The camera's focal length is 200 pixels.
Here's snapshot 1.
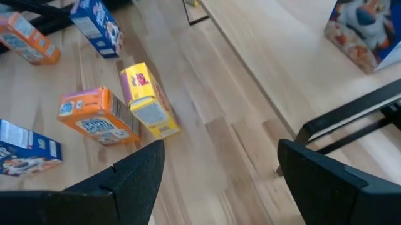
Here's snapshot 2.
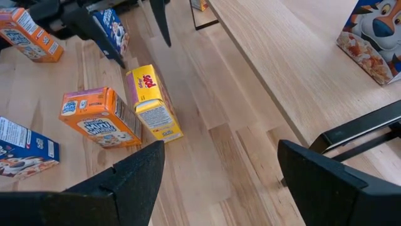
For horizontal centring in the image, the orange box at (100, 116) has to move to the right.
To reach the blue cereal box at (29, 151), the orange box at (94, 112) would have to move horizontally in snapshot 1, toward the left.
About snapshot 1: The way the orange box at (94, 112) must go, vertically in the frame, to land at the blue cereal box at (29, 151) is down.
